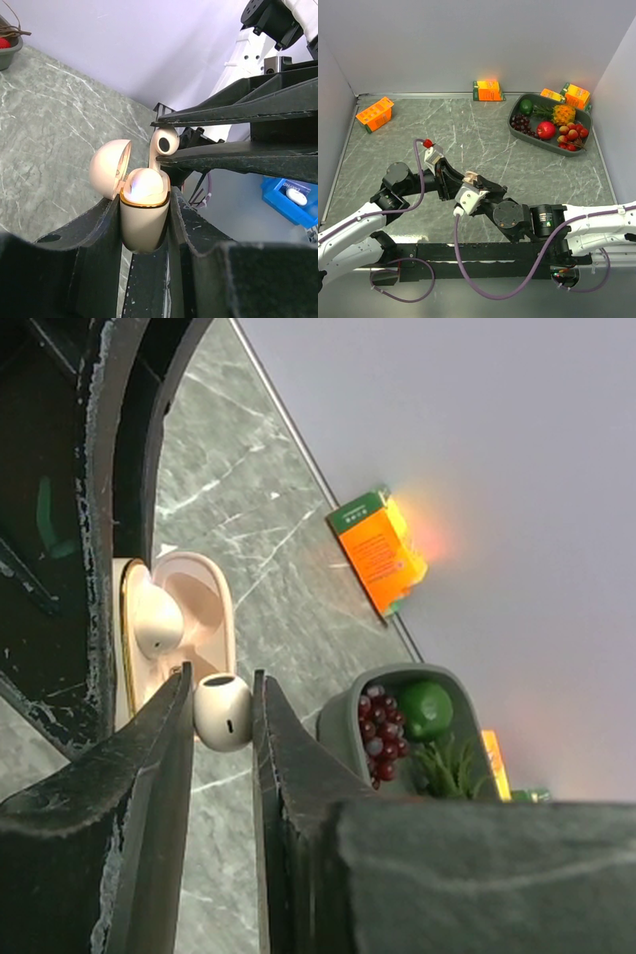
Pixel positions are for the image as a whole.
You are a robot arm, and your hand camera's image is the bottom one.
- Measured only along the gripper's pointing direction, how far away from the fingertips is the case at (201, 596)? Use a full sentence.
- The case at (201, 596) lies ahead of the gripper tips, along the gripper axis, by 1.1 in.
